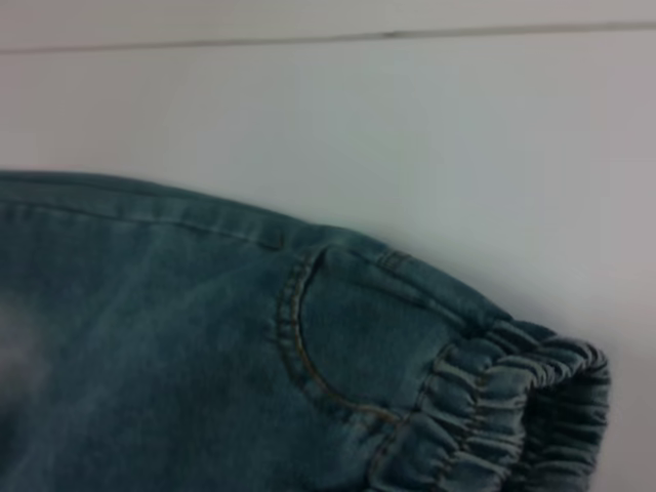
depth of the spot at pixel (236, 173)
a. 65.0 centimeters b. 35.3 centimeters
b. 35.3 centimeters
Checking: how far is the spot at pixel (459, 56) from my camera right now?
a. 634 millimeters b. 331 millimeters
b. 331 millimeters
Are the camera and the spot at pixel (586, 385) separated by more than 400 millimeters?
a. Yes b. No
b. No
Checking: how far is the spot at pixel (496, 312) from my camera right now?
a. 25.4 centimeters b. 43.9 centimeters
a. 25.4 centimeters
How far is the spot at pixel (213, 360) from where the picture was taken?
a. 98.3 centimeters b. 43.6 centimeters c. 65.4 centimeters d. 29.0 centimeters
d. 29.0 centimeters
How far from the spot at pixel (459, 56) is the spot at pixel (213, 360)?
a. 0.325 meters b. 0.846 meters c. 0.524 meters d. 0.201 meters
d. 0.201 meters
